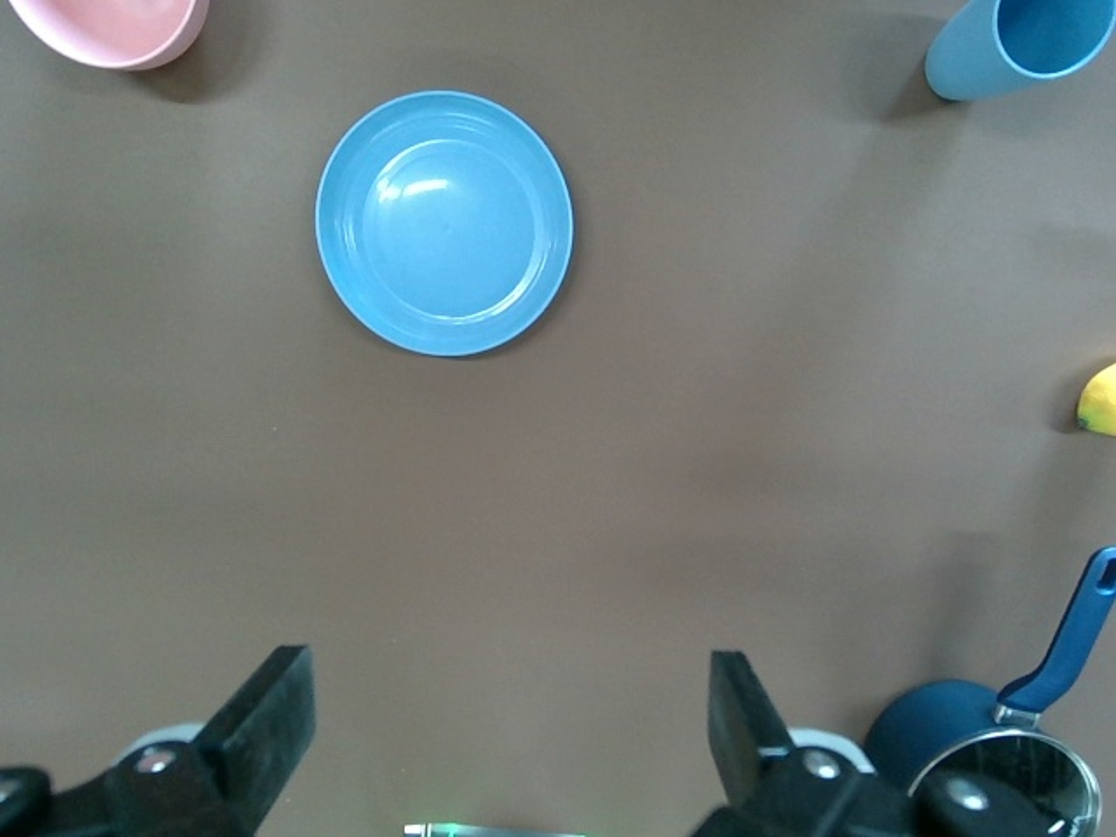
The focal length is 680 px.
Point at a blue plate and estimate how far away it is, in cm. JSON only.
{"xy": [443, 199], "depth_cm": 53.6}
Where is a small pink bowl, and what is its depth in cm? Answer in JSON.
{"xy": [98, 34], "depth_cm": 50.0}
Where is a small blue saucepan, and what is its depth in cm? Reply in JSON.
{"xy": [951, 724], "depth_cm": 57.5}
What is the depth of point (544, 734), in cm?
63.8
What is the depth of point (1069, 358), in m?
0.573
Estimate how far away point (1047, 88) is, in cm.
53.0
